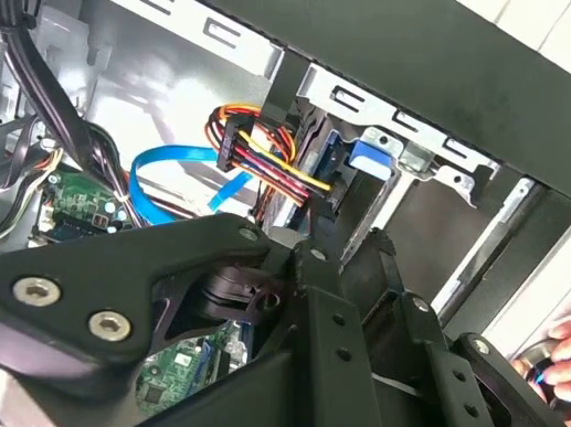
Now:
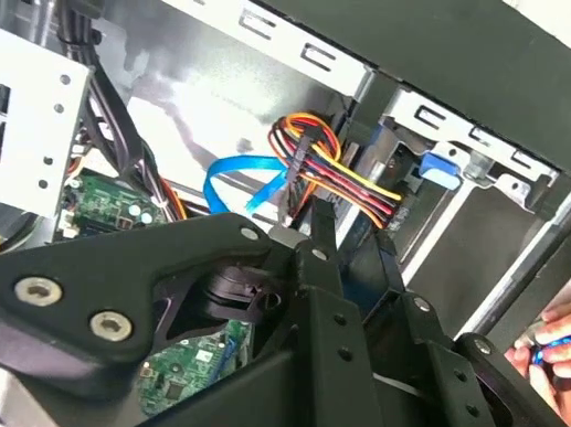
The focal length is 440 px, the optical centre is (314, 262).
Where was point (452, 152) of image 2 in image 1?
[383, 140]
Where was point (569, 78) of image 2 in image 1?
[496, 58]
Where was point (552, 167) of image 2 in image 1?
[490, 157]
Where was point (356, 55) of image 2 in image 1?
[261, 32]
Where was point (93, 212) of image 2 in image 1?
[71, 208]
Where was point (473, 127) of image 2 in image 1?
[396, 110]
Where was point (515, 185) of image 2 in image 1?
[457, 178]
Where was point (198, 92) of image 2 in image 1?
[174, 92]
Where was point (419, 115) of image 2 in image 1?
[335, 96]
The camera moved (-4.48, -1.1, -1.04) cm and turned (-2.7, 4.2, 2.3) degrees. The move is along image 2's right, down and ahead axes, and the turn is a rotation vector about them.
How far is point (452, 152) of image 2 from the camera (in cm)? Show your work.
Match in image 1: (383, 140)
Lens distortion: small
With the camera's turn undone = (383, 140) rotated by (2.7, -4.2, -2.3) degrees = (346, 116)
Parallax in x = 346 - 452 = -106 px
Pixels from centre = 346 - 314 = 32 px
Depth = (focal length * move right - pixels from centre * move ahead) / parallax = (440 * (-4.48) - 32 * (-1.04)) / (-106) = (-1971.2 - (-33.28)) / (-106) = -1937.92 / (-106) = 18.3 cm
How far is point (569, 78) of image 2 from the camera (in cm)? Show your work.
Match in image 1: (496, 58)
Lens distortion: small
With the camera's turn undone = (496, 58) rotated by (2.7, -4.2, -2.3) degrees = (454, 32)
Parallax in x = 454 - 569 = -115 px
Pixels from centre = 454 - 314 = 140 px
Depth = (focal length * move right - pixels from centre * move ahead) / parallax = (440 * (-4.48) - 140 * (-1.04)) / (-115) = (-1971.2 - (-145.6)) / (-115) = -1825.6 / (-115) = 15.9 cm
